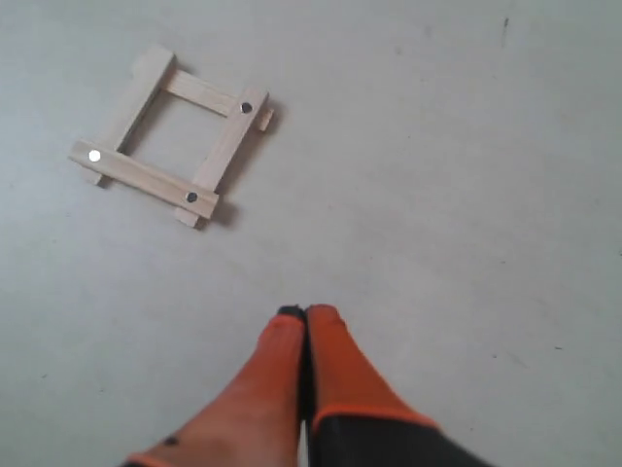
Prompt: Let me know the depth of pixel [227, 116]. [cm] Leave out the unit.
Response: 34.7

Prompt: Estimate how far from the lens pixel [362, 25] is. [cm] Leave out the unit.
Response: 36.6

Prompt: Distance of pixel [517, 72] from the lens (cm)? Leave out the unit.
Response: 35.3

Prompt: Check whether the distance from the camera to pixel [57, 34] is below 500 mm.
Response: yes

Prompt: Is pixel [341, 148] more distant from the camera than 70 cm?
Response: no

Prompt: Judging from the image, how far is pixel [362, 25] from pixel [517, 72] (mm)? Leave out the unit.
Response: 120

